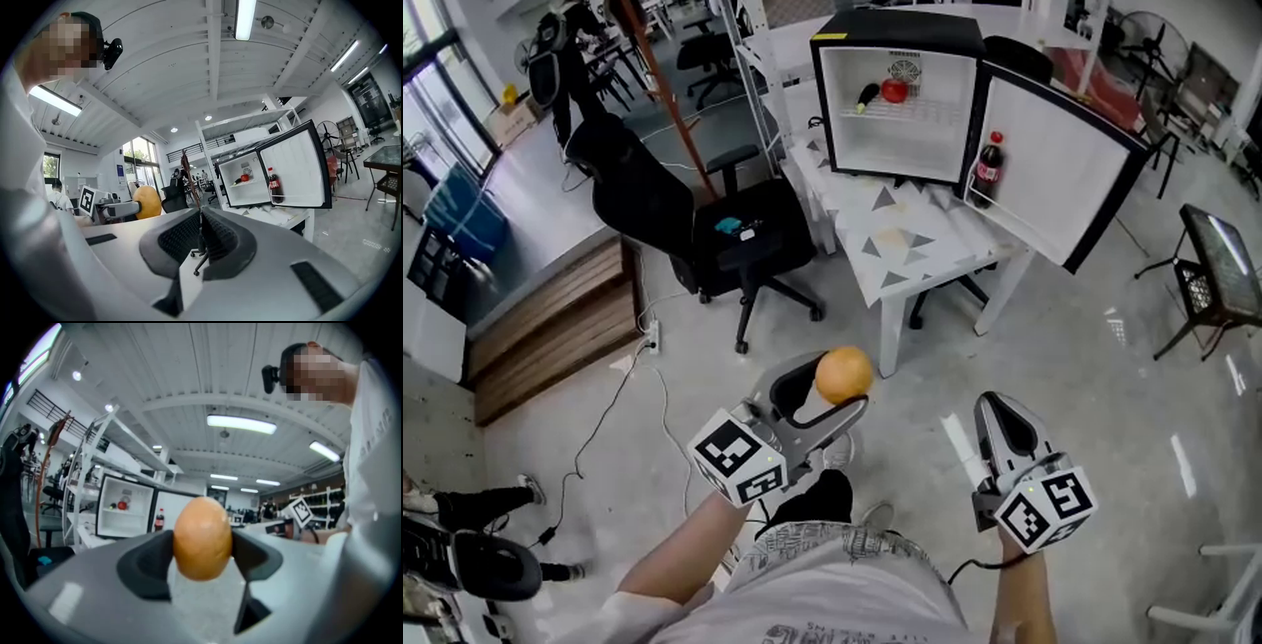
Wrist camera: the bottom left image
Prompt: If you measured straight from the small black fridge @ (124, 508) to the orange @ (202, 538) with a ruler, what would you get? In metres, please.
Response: 0.891 m

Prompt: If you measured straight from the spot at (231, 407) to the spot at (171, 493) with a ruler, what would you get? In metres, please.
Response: 1.770 m

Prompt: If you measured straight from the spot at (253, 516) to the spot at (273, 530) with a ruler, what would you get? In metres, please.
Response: 6.042 m

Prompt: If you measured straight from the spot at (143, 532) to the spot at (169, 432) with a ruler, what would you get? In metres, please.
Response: 2.508 m

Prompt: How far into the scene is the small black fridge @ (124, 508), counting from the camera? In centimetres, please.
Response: 65.8 cm

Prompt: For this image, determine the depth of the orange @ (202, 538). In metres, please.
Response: 0.069 m

